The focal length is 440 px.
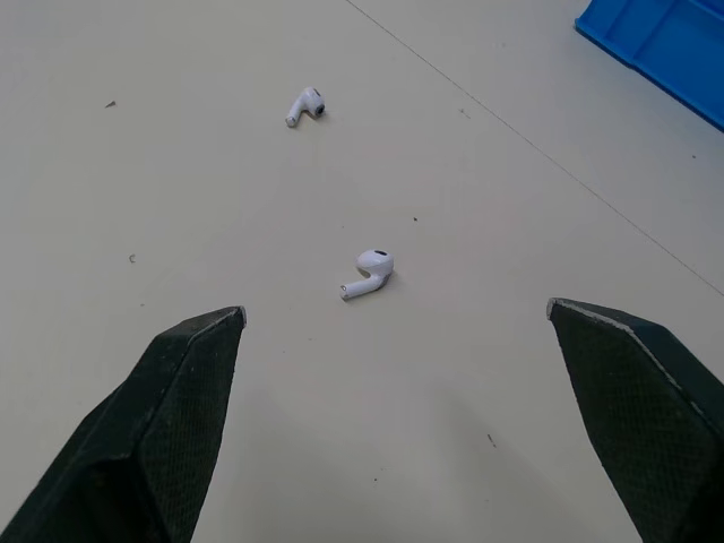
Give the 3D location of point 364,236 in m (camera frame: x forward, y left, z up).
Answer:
(0.229, 0.000, 0.019)

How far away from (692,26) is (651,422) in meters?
0.477

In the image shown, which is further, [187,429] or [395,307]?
[395,307]

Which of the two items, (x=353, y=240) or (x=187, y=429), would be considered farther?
(x=353, y=240)

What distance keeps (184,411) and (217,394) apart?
0.055 feet

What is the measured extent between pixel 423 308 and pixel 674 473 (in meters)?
0.150

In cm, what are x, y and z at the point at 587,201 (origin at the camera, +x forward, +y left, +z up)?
(30.2, -15.4, 4.9)

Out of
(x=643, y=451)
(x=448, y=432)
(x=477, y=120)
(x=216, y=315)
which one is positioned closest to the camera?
(x=643, y=451)

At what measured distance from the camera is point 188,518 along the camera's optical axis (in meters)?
0.069

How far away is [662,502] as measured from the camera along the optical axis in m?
0.065

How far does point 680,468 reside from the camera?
2.42 inches

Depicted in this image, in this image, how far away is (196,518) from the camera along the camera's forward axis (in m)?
0.073

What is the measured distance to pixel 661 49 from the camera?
41.7 cm

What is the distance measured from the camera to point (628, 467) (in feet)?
0.240

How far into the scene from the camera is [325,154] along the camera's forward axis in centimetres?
25.8

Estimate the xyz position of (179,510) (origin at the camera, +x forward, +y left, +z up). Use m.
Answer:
(0.066, 0.028, -0.036)

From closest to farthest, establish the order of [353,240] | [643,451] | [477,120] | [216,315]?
[643,451] < [216,315] < [353,240] < [477,120]

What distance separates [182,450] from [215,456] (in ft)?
0.057

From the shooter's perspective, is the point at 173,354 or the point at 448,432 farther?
the point at 448,432

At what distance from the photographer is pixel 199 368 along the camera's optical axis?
0.249 ft

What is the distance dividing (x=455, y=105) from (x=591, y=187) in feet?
0.374

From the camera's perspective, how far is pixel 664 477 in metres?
0.064

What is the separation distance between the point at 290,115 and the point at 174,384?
22.0 cm
